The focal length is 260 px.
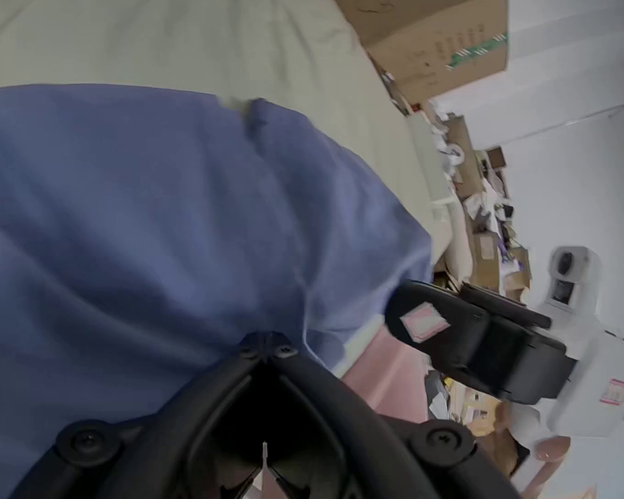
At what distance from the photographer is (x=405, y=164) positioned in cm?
50.6

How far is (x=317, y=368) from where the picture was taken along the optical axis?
79 mm

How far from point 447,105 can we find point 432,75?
155.6cm

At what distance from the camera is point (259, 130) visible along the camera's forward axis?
0.503 ft

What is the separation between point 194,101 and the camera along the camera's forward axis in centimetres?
11.2

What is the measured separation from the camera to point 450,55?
0.627 meters

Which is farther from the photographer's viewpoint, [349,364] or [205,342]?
[349,364]

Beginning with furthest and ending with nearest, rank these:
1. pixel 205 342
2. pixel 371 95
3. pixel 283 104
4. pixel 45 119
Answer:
pixel 371 95, pixel 283 104, pixel 205 342, pixel 45 119

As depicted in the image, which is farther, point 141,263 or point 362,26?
point 362,26

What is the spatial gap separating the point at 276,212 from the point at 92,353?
12.2 cm

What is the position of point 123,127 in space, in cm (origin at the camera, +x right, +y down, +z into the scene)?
(-8.1, -5.4, 8.4)

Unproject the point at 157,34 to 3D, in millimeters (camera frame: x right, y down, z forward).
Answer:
(-91, -135, 104)

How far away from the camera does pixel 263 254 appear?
0.471 feet

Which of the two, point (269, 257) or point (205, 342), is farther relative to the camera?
point (269, 257)

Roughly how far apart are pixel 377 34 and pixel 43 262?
82.6 centimetres

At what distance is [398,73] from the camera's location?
721 mm

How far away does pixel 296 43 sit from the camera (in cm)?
24.2

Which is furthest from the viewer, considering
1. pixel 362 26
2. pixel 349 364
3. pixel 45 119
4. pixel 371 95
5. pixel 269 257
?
pixel 362 26

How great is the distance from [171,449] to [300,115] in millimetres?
201

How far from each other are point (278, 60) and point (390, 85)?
0.643m

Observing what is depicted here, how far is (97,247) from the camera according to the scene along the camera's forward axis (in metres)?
0.075

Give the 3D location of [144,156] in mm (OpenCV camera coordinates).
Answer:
(-73, -41, 93)

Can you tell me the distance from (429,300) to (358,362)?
14.7 centimetres
